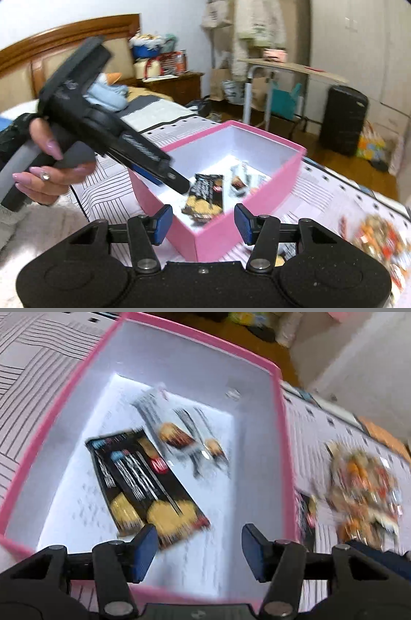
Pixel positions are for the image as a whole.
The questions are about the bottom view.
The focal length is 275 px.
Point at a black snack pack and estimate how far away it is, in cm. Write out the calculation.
Position in the image: (146, 489)
Edges: (131, 503), (173, 473)
Span in pixels = sqrt((173 - 131)^2 + (503 - 473)^2) = 52 px
Real span: about 5.0 cm
Distance = focal length * real span / span in pixels = 275 * 5.0 / 52 = 26.4 cm
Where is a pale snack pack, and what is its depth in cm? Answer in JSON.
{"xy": [182, 431], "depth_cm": 30.3}
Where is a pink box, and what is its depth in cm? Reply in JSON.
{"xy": [281, 445], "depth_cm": 25.4}
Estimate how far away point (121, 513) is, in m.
0.243
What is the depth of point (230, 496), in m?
0.318
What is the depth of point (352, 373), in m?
1.206
